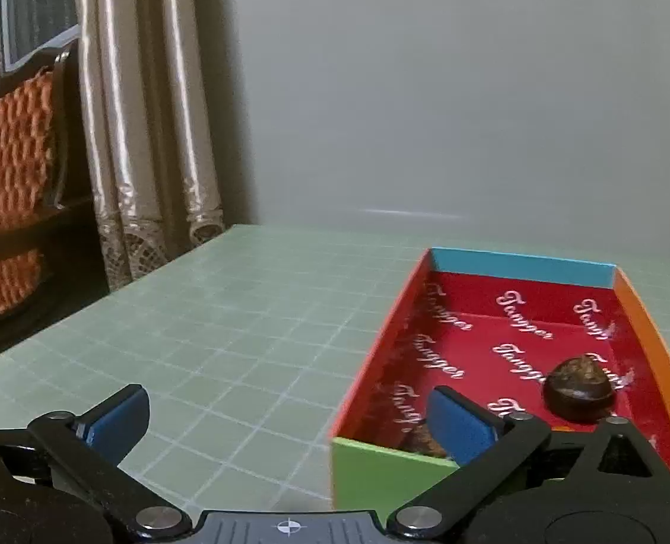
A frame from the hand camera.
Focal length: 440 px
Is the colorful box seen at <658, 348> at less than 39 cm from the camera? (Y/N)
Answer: Y
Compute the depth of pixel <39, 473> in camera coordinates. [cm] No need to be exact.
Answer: about 7 cm
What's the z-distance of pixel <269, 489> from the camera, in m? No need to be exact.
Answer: about 0.20 m
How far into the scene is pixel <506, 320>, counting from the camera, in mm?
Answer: about 352 mm
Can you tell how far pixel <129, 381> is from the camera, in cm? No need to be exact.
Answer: about 29 cm
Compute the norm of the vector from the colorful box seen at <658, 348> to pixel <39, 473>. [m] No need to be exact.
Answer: about 0.28 m
